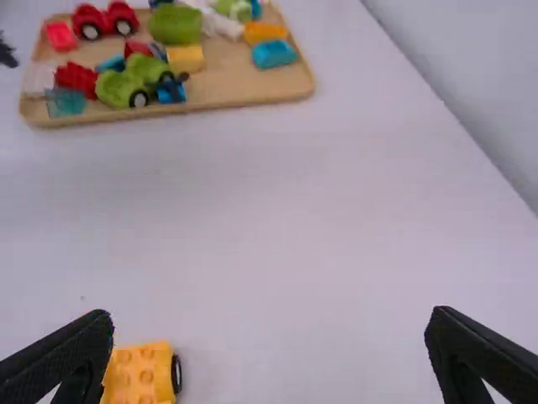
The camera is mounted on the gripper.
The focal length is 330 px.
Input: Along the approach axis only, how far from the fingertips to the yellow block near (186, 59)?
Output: Roughly 42.3 centimeters.
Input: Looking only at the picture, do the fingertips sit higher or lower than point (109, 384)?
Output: Higher.
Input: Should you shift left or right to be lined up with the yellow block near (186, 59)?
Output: Left.
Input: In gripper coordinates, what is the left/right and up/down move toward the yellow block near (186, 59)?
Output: 11.8 centimeters to the left, 5.7 centimeters up.
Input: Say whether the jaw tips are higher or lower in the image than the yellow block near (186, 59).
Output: Lower.
